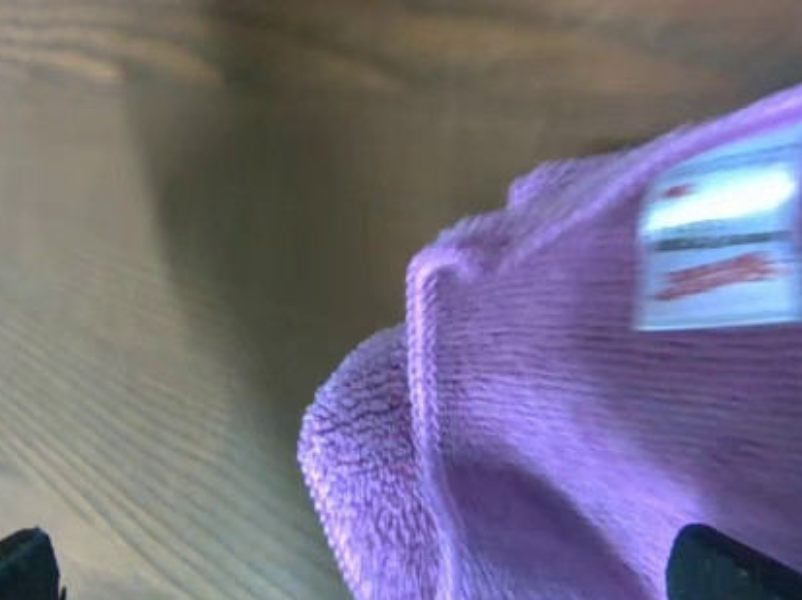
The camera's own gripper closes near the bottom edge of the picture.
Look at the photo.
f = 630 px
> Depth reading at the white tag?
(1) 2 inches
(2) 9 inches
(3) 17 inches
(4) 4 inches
4
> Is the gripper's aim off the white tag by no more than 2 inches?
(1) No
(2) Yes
1
